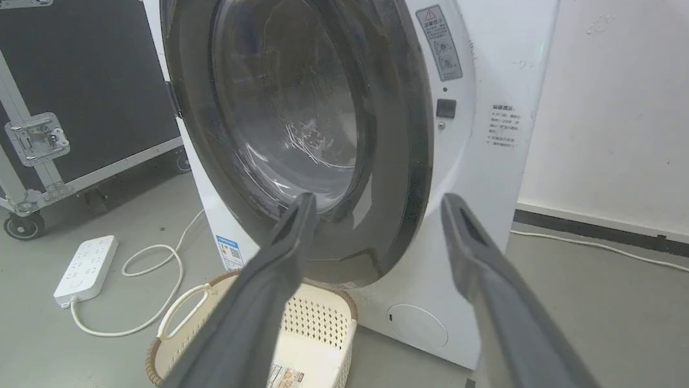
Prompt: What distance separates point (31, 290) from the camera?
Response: It's 85.9 cm away.

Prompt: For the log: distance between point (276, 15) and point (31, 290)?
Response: Roughly 98.9 cm.

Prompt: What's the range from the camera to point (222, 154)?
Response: I'd say 55.2 cm.

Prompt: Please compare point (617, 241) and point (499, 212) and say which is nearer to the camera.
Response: Point (499, 212) is the nearer one.

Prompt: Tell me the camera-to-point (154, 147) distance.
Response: That's 122.8 cm.

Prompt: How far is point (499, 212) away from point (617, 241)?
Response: Looks like 69.7 cm.

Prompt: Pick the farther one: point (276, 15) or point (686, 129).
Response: Point (686, 129) is further.

